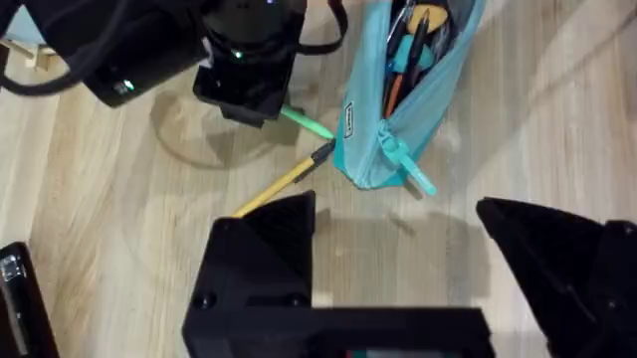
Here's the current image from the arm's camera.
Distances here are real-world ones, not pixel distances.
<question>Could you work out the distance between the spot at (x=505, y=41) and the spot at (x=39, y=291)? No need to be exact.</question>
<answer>574 millimeters</answer>
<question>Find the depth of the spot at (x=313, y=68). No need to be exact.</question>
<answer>407 millimeters</answer>
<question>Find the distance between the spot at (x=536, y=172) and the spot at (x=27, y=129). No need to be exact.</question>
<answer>578 millimeters</answer>
